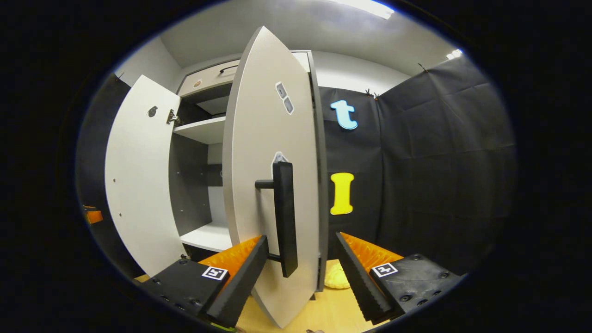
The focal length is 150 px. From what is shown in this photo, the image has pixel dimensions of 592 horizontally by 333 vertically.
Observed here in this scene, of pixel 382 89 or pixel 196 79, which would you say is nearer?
pixel 196 79

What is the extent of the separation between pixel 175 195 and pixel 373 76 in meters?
1.879

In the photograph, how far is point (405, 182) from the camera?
75.0 centimetres

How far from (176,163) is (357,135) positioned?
105.5cm

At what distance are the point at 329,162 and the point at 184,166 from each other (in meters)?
0.810

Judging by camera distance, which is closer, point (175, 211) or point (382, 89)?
point (175, 211)

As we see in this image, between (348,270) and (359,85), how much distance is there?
1.496 metres

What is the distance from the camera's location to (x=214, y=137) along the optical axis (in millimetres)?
520

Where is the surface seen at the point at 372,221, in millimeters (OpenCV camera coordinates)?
(539, 417, 894)

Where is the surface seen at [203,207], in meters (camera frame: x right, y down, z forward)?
(-0.430, 0.196, 0.559)

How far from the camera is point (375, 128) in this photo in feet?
3.161

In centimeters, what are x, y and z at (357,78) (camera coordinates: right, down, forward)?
(59.1, -100.7, 108.5)

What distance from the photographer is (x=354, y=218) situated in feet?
2.952

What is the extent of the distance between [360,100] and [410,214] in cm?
102.8

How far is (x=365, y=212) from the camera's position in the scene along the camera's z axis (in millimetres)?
901

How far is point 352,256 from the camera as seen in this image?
0.091 meters

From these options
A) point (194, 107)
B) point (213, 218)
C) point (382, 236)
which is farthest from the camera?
point (382, 236)

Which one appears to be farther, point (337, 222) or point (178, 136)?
point (337, 222)

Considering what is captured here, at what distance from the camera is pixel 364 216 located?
89.9cm

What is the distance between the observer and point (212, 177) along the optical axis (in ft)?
1.986

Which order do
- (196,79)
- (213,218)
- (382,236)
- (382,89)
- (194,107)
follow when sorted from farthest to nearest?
(382,89)
(382,236)
(213,218)
(194,107)
(196,79)

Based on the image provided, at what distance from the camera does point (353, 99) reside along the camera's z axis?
999mm

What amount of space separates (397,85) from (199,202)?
1.556 meters
